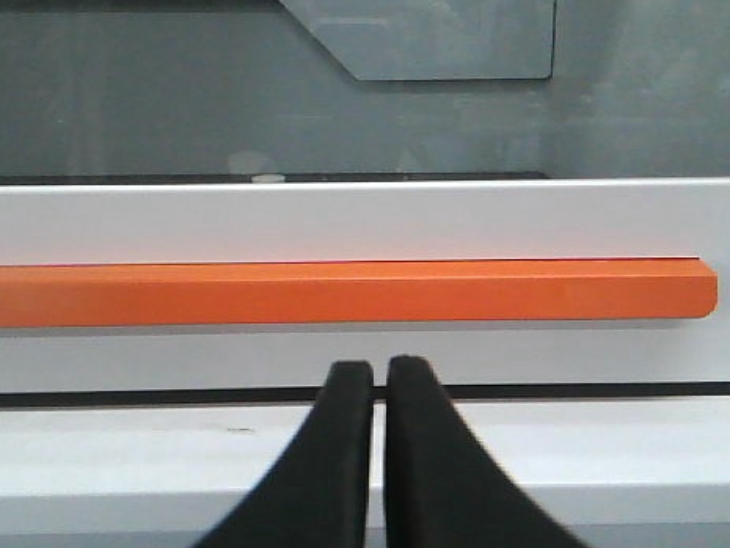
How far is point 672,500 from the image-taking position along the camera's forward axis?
323 mm

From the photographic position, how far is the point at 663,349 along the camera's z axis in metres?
0.380

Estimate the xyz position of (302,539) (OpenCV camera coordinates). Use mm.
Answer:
(-6, 24, 72)

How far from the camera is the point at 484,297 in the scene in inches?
13.88

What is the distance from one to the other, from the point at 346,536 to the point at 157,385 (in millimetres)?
327

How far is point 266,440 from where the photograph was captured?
35.4 centimetres

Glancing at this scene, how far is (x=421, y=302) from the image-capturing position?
35.4 cm

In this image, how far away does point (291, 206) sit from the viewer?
361 millimetres

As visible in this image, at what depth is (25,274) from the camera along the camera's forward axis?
0.356 m

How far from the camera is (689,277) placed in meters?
0.347

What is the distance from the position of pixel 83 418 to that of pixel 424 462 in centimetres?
31.9

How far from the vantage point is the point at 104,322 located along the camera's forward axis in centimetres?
35.0

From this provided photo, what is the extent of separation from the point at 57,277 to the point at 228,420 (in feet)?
0.332

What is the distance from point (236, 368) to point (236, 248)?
2.34 inches

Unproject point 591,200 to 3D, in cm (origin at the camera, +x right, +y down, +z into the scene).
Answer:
(10.6, -3.5, 36.0)

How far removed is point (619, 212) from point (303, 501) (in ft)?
1.025

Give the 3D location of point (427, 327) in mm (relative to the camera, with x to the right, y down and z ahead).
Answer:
(31, 26, 376)

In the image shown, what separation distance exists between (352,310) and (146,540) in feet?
0.414
